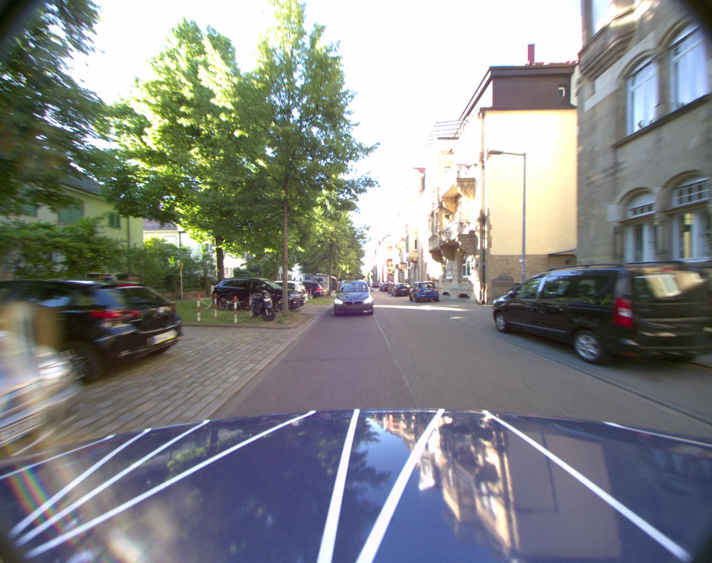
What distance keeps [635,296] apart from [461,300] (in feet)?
47.6

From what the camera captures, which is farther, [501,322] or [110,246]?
[110,246]

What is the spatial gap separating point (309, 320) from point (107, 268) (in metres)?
12.2

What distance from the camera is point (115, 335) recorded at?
11.8 feet

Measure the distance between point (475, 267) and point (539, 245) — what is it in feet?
12.3

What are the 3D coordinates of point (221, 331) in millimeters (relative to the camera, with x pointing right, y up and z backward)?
(-4282, -1474, -7871)

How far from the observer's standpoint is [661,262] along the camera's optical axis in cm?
623

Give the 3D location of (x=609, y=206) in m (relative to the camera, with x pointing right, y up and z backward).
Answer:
(7.52, 2.30, -7.45)

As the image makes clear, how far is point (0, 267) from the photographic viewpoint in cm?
942

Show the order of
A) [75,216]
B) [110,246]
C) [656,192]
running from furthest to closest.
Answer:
[75,216] → [110,246] → [656,192]

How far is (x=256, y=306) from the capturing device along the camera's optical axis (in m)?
9.20

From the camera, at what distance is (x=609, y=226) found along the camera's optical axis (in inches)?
295

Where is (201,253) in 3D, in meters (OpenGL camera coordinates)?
(-13.10, 2.59, -21.02)

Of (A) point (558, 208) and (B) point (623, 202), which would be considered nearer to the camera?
(B) point (623, 202)

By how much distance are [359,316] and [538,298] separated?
7.52m

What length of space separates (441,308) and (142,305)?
551 inches

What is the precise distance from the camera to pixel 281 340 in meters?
7.13

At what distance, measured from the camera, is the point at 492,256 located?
15.1 metres

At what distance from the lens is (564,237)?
15.0 meters

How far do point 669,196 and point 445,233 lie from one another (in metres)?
13.3

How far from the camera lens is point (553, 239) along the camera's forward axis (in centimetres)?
1501

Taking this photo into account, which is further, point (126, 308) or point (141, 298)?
point (141, 298)

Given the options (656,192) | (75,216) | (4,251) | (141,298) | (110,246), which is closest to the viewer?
(141,298)
